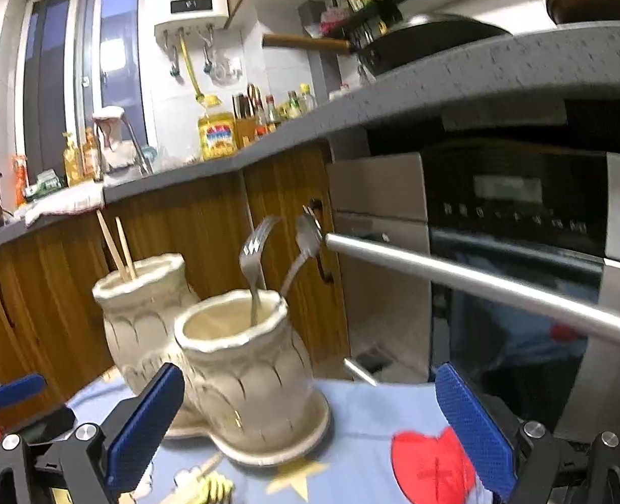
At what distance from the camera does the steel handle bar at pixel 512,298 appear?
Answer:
approx. 192 mm
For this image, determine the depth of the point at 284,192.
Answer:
approx. 647 mm
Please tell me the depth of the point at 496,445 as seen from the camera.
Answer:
approx. 58 mm
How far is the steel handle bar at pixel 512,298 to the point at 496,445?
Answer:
approx. 169 mm
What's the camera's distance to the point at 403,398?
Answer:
approx. 246 mm
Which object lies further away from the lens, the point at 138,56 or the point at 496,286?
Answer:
the point at 138,56
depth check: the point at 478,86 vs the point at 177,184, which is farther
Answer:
the point at 177,184
